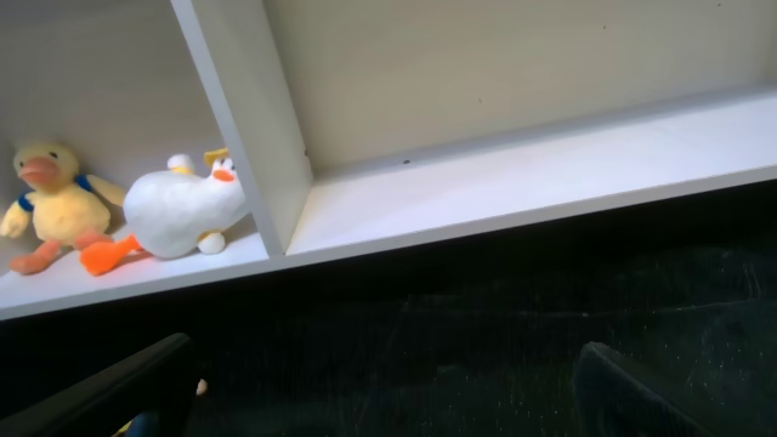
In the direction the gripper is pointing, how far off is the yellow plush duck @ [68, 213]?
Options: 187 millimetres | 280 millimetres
280 millimetres

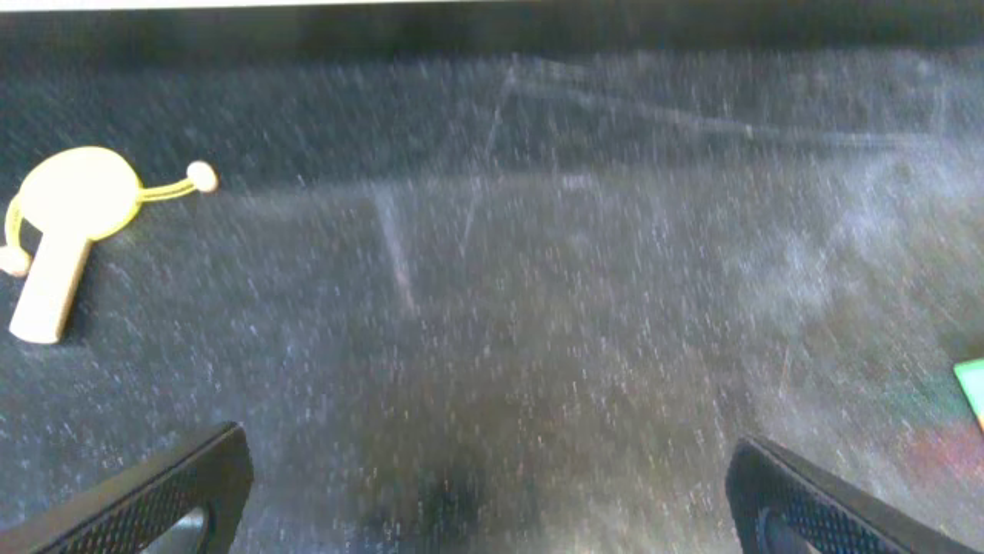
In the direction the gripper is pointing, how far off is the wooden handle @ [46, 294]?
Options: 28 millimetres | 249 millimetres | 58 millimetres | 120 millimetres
120 millimetres

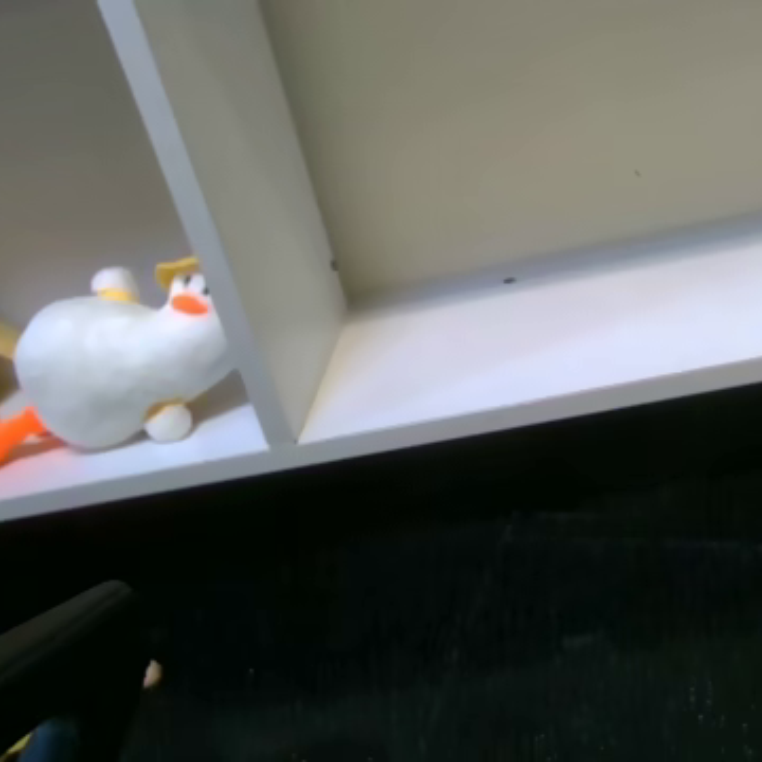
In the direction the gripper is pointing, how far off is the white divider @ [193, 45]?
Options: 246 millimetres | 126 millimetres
246 millimetres

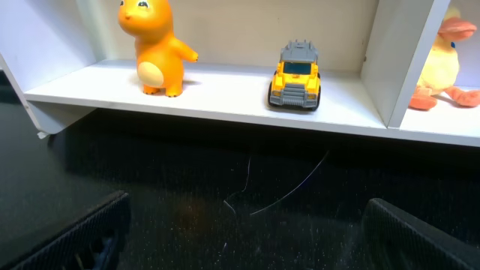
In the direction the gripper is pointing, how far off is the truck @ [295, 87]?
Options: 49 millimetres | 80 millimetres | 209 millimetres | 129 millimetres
209 millimetres

